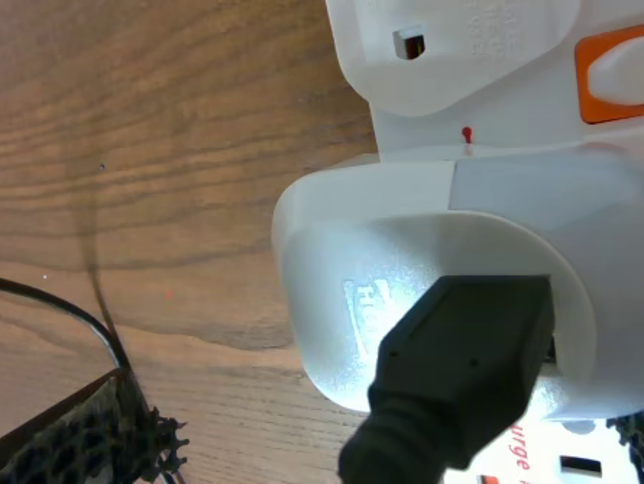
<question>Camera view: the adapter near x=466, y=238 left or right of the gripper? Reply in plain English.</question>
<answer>Right!</answer>
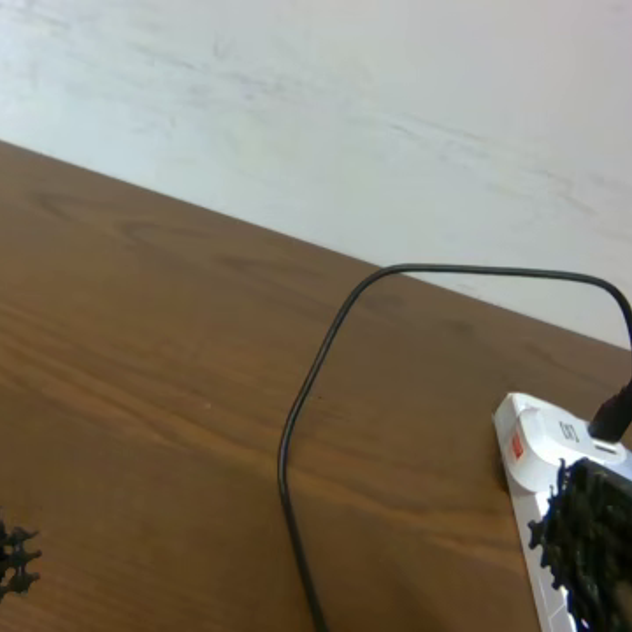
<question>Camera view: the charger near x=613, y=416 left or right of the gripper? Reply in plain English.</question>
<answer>Right!</answer>
